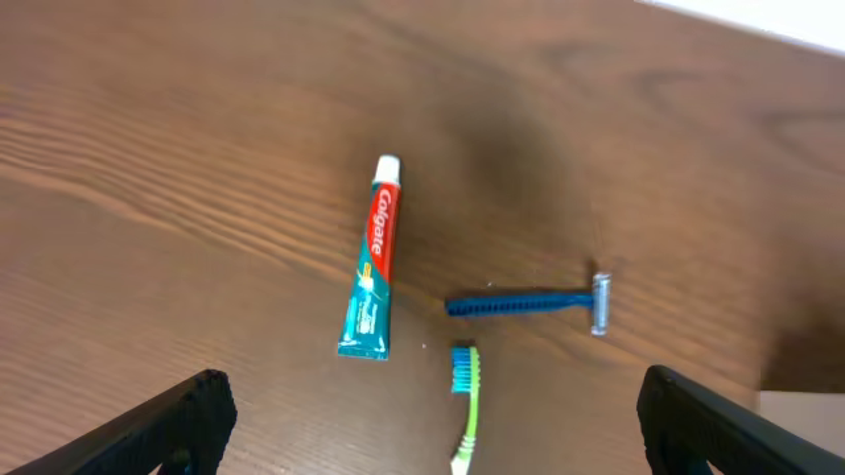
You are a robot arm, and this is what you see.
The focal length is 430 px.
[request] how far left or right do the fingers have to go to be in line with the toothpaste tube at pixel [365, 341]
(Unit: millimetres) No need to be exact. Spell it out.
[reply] left: forty-one millimetres
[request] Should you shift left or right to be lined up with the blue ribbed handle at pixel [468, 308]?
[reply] right
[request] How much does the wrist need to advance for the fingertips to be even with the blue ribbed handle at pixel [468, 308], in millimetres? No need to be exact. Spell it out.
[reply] one hundred eighty millimetres
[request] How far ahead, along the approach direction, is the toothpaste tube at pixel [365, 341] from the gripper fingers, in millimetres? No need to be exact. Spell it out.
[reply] one hundred fifty-nine millimetres
